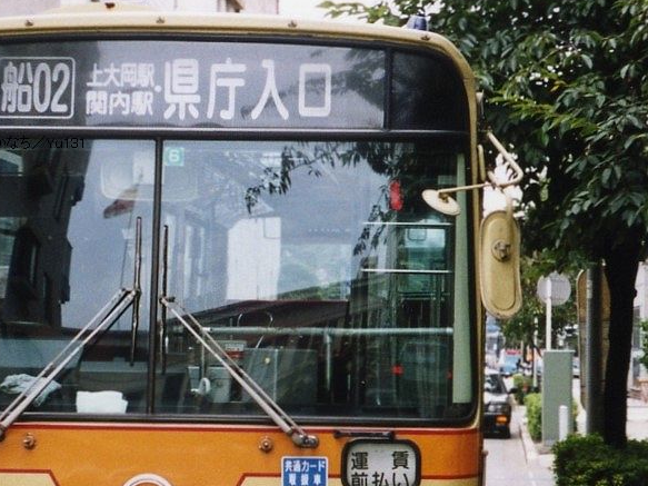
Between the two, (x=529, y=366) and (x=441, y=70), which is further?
(x=529, y=366)

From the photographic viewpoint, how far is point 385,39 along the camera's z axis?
20.5ft

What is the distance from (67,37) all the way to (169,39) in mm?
449

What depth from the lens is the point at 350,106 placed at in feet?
20.3

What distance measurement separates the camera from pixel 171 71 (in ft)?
20.4

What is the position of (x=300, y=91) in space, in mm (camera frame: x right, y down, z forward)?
(-102, -648, 6200)

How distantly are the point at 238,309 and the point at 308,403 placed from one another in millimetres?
486

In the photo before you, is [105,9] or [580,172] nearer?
[105,9]

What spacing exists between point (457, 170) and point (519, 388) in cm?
5261

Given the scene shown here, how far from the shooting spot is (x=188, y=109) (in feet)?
20.2

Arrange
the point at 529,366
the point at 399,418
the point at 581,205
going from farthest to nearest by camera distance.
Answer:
1. the point at 529,366
2. the point at 581,205
3. the point at 399,418

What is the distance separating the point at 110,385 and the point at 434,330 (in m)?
1.37

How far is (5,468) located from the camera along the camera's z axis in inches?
231

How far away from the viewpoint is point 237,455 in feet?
19.2

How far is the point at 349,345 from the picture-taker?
5.94m

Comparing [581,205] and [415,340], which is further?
[581,205]

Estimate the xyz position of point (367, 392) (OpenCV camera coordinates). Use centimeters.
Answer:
(18, 62, 592)

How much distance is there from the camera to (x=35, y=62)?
623cm

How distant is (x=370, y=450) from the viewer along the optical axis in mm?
5843

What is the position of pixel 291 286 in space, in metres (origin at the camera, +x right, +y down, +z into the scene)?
(-0.14, 0.18, 5.96)

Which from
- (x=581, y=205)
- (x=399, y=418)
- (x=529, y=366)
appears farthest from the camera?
(x=529, y=366)

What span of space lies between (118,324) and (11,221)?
65 cm

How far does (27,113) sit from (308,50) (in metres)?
1.24
